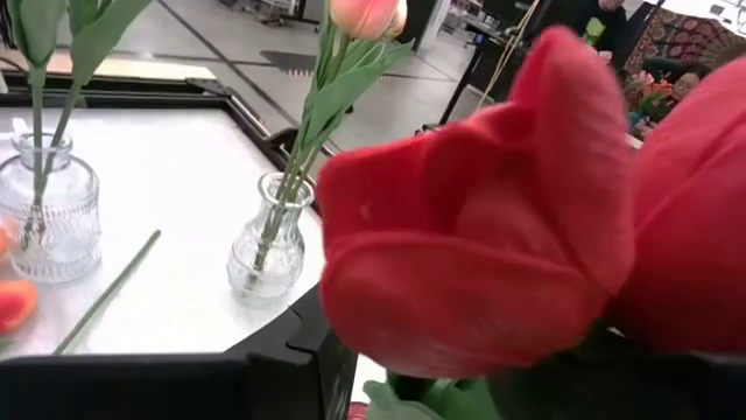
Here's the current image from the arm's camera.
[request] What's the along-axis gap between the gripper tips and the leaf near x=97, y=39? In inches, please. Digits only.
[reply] 6
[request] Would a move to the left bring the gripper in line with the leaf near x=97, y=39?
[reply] Yes.
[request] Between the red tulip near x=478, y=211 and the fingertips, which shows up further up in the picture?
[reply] The red tulip near x=478, y=211.
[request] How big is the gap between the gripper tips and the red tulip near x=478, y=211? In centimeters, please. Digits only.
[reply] 6
